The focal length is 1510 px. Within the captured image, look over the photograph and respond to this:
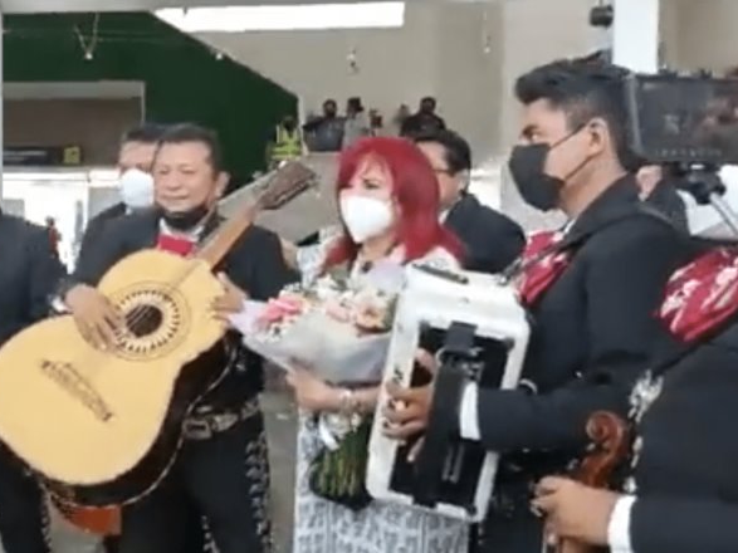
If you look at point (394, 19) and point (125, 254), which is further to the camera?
point (394, 19)

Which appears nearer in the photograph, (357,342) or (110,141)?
(357,342)

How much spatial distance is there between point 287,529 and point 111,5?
271cm

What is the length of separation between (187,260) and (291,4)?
3.87 meters

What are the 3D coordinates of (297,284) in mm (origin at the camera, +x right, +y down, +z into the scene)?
(-153, 17, 3210)

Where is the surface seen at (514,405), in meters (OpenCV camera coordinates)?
(0.22, 0.20, 2.30)

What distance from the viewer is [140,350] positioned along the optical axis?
10.9ft

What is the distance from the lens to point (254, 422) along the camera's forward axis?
3497 mm

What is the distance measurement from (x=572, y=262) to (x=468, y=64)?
1232 cm

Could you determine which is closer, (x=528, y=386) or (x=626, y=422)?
(x=626, y=422)

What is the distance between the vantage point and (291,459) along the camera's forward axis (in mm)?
7216

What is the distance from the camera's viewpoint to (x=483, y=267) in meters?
4.04

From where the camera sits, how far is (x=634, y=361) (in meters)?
2.25

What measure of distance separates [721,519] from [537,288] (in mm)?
938

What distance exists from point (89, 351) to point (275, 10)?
35.2 ft

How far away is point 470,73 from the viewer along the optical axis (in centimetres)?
1442

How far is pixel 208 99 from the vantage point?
48.9 ft

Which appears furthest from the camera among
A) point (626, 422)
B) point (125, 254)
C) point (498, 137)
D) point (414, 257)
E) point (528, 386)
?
point (498, 137)

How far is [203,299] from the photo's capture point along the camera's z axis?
3.29 meters

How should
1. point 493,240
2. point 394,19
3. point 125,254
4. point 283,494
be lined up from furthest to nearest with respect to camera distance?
1. point 394,19
2. point 283,494
3. point 493,240
4. point 125,254

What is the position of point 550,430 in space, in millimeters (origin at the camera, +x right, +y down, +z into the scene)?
(274, 233, 2292)

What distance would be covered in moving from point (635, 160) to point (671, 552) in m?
0.41

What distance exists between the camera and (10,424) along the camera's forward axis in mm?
3396
